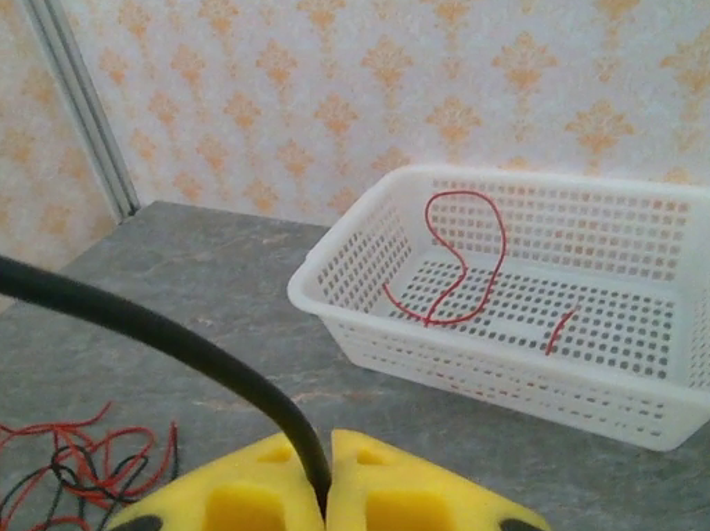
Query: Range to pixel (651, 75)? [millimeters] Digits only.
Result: 475
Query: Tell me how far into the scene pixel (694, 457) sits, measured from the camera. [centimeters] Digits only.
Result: 41.2
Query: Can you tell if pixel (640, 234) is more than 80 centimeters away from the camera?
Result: No
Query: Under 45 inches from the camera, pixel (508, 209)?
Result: Yes
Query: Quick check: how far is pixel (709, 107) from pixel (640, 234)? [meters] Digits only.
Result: 0.127
